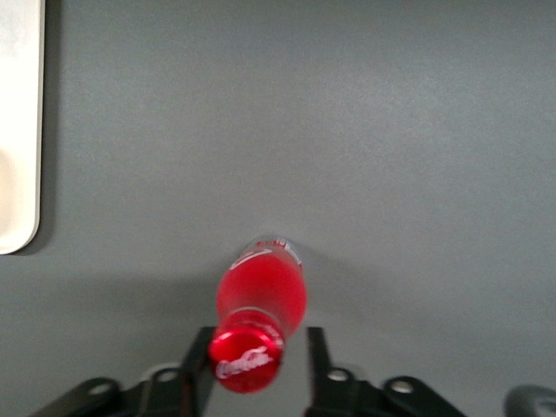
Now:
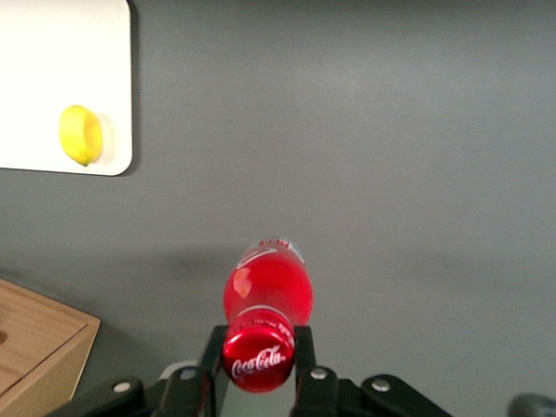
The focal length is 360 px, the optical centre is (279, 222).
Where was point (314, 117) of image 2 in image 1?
[361, 156]
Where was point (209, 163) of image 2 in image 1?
[172, 235]
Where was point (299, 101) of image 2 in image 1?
[334, 129]
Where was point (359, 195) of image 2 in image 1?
[443, 294]
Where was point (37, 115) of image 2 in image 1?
out of view
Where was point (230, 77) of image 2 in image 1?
[213, 88]
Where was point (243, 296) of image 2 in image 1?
moved
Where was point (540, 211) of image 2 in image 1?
out of view
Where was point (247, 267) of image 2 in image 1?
moved
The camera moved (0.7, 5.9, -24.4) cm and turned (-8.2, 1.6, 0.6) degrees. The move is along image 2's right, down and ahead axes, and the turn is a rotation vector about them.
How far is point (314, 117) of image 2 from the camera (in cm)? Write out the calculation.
Same point in image 1: (361, 156)
Lens distortion: small
Without the rotation = (361, 156) rotated by (8.2, -1.6, -0.6) degrees = (352, 101)
Disparity in x = 352 - 314 = 38 px
Pixels from centre = 352 - 279 = 73 px
Depth = (focal length · move right - pixels from centre · move ahead) / disparity = (360 · 0.7 - 73 · (-24.4)) / 38 = (252 - (-1781.2)) / 38 = 2033.2 / 38 = 53.5 cm
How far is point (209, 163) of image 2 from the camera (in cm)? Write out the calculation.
Same point in image 1: (172, 235)
Lens distortion: small
Without the rotation = (172, 235) rotated by (8.2, -1.6, -0.6) degrees = (160, 184)
Disparity in x = 160 - 209 = -49 px
Pixels from centre = 160 - 279 = -119 px
Depth = (focal length · move right - pixels from centre · move ahead) / disparity = (360 · 0.7 - (-119) · (-24.4)) / (-49) = (252 - 2903.6) / (-49) = -2651.6 / (-49) = 54.1 cm
